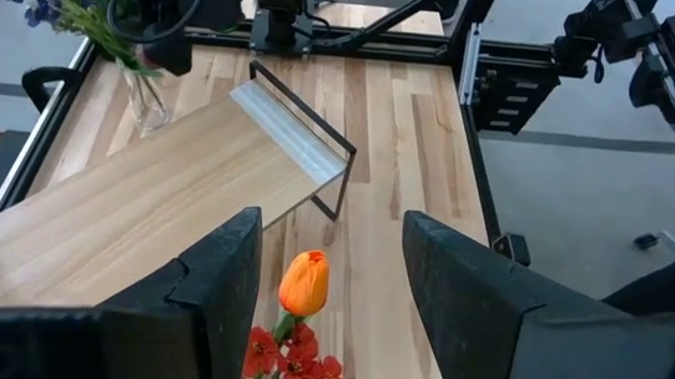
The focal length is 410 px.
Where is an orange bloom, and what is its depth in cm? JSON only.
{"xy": [303, 286], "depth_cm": 26.6}
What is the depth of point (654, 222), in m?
1.671
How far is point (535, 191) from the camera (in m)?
1.725
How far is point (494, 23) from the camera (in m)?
2.366
